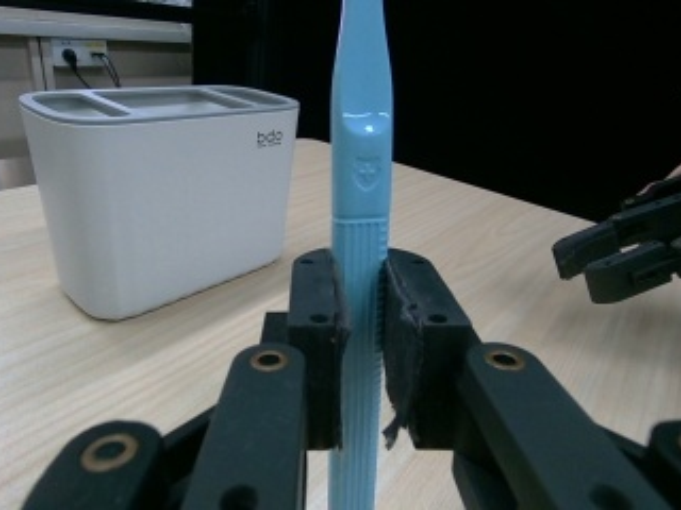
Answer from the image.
- 3D dist the surface at [1, 151] to the light blue toothbrush at [360, 213]: 168 centimetres
- the surface at [1, 151] or the light blue toothbrush at [360, 213] in front: the light blue toothbrush at [360, 213]
- the surface at [11, 241] range from camera: 32 centimetres
- the surface at [181, 147] depth (from camera): 23 centimetres
- measured depth of the surface at [86, 79]: 142 centimetres
- distance from the surface at [269, 28] to the surface at [520, 205]: 104 centimetres
